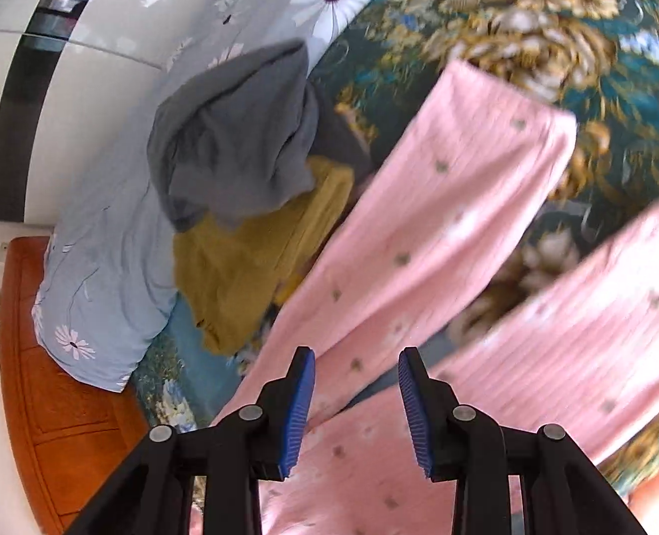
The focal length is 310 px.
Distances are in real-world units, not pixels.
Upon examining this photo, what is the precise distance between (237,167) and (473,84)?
0.273 m

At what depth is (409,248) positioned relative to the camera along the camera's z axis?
0.295 metres

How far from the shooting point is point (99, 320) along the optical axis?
28.43 inches

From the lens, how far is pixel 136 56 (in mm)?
960

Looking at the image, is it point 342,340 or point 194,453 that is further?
point 342,340

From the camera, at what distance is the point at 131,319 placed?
0.726 m

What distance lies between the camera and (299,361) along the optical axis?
108 millimetres

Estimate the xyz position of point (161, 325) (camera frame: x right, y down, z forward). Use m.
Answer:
(-0.466, 0.156, 0.746)

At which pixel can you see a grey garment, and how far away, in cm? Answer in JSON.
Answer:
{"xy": [233, 138], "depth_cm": 31.5}

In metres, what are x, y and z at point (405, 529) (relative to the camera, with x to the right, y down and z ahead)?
(0.093, 0.349, 0.287)

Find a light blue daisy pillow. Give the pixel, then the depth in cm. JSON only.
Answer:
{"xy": [108, 243], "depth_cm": 68.5}

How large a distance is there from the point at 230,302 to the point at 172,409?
21.92 inches

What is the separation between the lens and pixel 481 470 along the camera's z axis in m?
0.053

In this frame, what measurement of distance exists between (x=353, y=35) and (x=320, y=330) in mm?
444

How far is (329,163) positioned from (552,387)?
0.333m

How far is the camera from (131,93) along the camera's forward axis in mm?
1020

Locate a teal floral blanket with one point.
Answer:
(597, 64)

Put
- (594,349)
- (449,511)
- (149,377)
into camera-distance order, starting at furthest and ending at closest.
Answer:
(149,377) > (449,511) > (594,349)

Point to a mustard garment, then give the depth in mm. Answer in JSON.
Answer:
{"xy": [258, 253], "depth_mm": 363}

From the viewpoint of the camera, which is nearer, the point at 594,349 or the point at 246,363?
the point at 594,349

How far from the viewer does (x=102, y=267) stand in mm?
684
